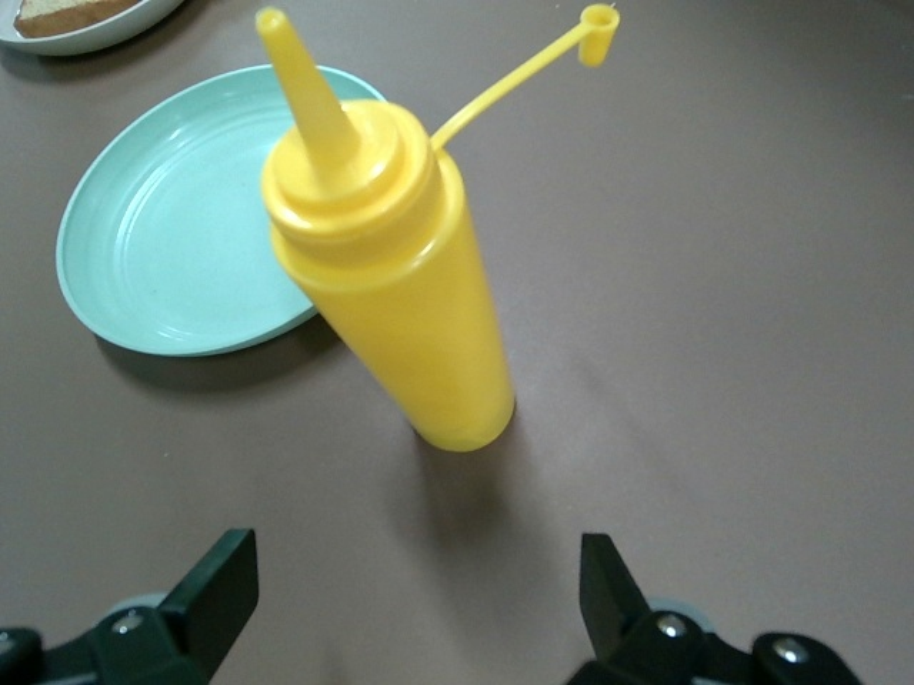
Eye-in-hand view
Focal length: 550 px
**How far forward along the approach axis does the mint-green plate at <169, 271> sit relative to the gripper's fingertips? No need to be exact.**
15 cm

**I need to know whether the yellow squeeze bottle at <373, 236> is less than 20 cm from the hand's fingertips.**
yes

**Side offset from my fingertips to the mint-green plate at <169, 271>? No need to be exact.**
left: 15 cm

